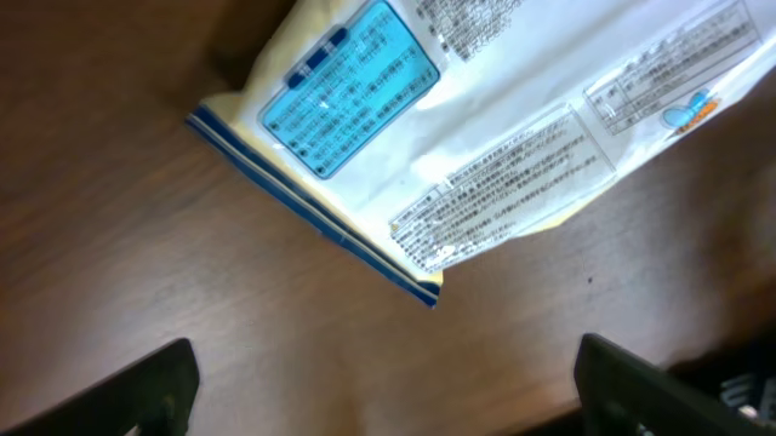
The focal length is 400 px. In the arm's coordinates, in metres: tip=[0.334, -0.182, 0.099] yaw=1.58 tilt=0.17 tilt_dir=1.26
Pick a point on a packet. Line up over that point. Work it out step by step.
Packet: at (434, 120)
Going straight down, the gripper lands at: (358, 212)
Error right in the picture ≈ 0.027 m
Error up in the picture ≈ 0.038 m
Picture right, in the arm's axes = (cos(yaw), sin(yaw)) = (cos(1.58), sin(1.58)) = (-0.009, 1.000)
Picture up, in the arm's axes = (-sin(yaw), cos(yaw)) = (-1.000, -0.009)
Move = error right * picture right + error up * picture up = 0.027 * (-0.009, 1.000) + 0.038 * (-1.000, -0.009) = (-0.038, 0.027) m
Target = tip + move = (0.334, -0.182) + (-0.038, 0.027) = (0.296, -0.155) m
Length of the move = sqrt((-0.038)^2 + 0.027^2) = 0.047 m
Lined up before moving (within 0.02 m)? 0.047 >= 0.02, so no
